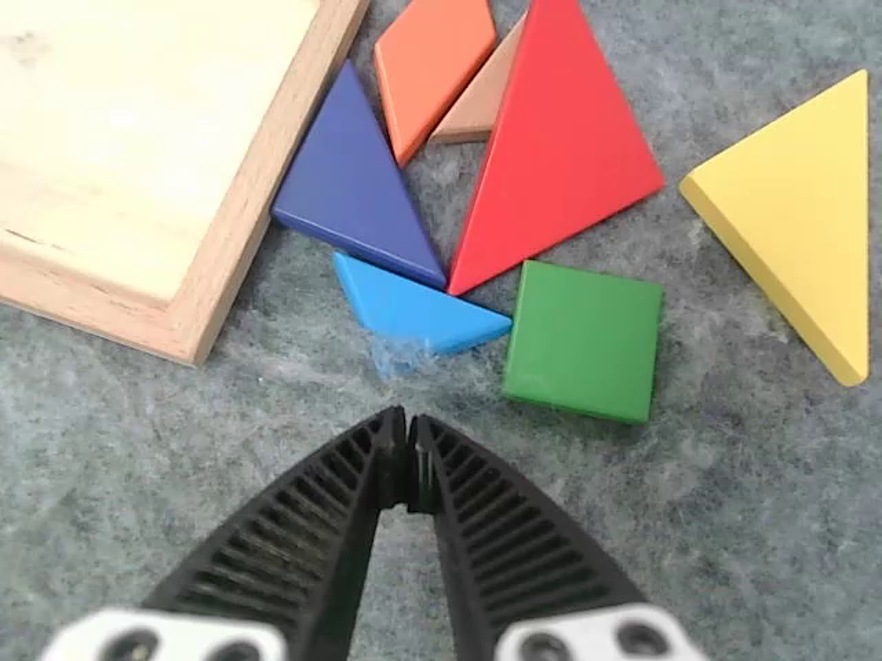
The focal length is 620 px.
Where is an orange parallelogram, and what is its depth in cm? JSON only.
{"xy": [430, 65], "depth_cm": 17.0}
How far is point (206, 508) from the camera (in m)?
0.14
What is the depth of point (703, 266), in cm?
16.9
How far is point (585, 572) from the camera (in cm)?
8.6
